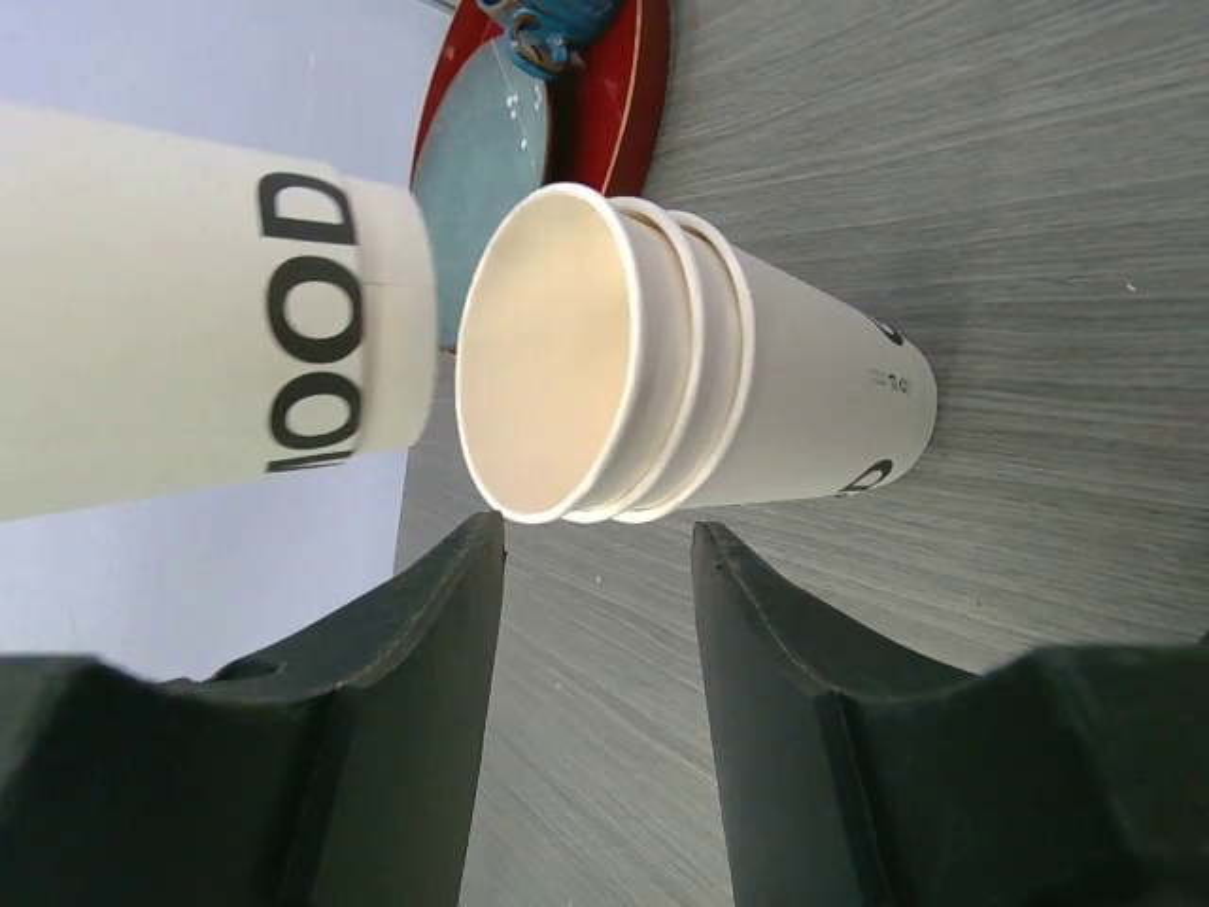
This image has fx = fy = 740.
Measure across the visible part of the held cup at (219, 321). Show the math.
Physical size ≈ 6.2 cm
Endpoints: (219, 144), (219, 484)
Size in pixels = 484 − 144 = 340 px
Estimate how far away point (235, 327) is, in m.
0.124
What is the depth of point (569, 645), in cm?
41.8
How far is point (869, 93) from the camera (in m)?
0.286
